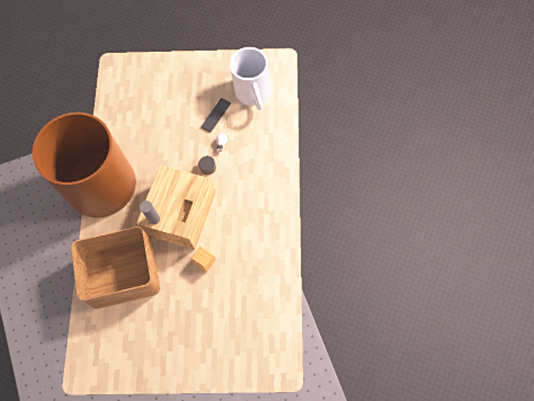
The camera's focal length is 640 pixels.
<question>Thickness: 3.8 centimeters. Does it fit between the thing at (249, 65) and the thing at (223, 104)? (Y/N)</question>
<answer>N.</answer>
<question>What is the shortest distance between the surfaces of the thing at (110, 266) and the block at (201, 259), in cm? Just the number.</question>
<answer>6.6</answer>
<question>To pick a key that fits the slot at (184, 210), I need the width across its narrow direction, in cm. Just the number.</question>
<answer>1.8</answer>
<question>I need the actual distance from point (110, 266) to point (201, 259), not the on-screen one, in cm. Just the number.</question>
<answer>17.1</answer>
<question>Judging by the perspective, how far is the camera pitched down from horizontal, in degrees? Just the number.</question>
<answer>69</answer>
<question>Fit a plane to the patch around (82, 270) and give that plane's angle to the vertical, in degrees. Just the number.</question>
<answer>1</answer>
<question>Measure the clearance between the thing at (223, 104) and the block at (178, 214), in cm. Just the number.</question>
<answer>11.5</answer>
